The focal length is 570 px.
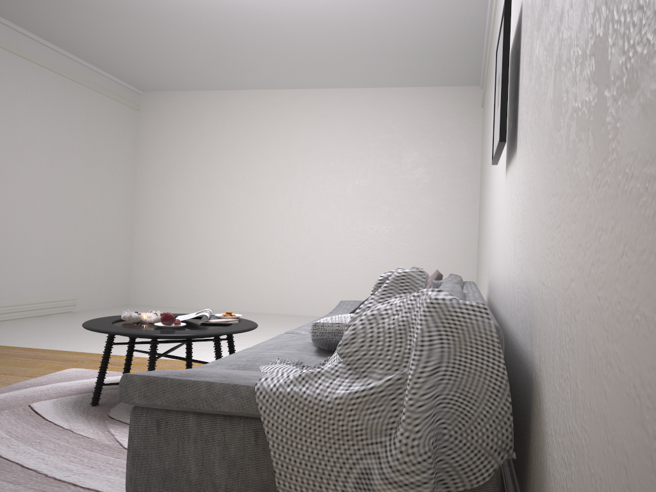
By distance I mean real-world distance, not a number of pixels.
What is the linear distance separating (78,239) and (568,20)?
735 cm

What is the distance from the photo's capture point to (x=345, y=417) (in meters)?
1.49

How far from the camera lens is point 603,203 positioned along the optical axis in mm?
815

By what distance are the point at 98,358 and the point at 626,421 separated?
4.34 meters

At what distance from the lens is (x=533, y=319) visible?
60.1 inches

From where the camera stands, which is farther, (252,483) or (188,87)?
(188,87)

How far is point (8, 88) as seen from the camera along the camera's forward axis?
612 centimetres

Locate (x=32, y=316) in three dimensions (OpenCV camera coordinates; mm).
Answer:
(-3688, 805, 6575)

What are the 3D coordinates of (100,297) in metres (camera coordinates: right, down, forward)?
(-3.45, 0.70, 7.84)

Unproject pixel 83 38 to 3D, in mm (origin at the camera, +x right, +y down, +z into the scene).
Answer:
(-3035, -2368, 6446)

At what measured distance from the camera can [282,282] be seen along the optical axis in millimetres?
8081

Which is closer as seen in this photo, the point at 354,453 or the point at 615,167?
the point at 615,167

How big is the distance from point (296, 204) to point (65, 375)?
4733 millimetres

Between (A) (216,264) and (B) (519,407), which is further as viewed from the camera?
(A) (216,264)

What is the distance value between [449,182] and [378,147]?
1.09 meters

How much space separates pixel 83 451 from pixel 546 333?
1.97 metres

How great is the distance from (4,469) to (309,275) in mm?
5942

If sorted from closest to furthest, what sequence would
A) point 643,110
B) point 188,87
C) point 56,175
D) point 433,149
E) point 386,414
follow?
point 643,110, point 386,414, point 56,175, point 433,149, point 188,87

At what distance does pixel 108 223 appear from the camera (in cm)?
794

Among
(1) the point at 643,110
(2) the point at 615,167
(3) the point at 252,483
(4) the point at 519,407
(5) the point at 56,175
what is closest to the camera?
(1) the point at 643,110

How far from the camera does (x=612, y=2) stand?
804 mm

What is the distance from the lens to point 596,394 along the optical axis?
808 mm

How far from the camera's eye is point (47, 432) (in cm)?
256
